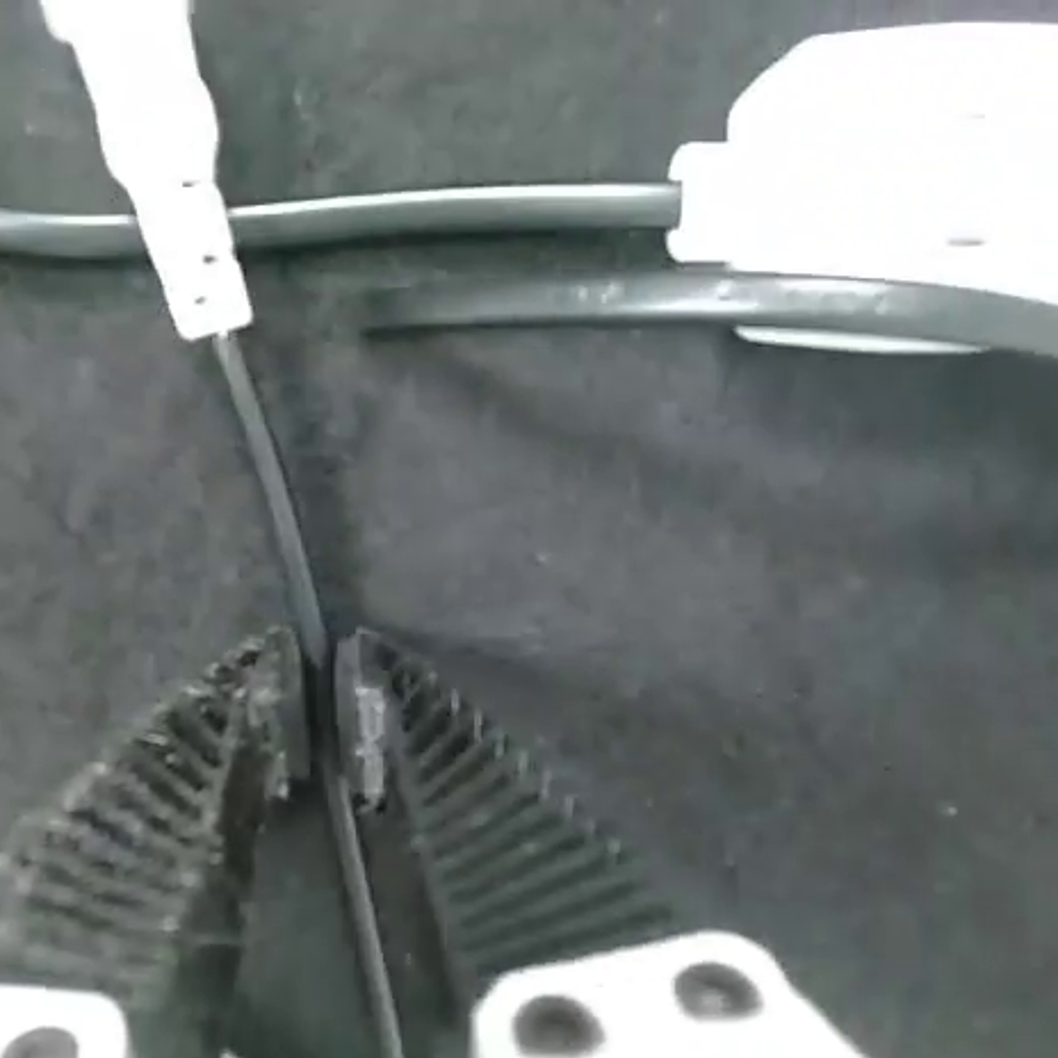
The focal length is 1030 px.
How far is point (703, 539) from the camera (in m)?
0.125
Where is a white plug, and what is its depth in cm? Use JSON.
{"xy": [128, 39], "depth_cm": 11.4}
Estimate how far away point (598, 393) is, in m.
0.123
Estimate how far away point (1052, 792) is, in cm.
12.9
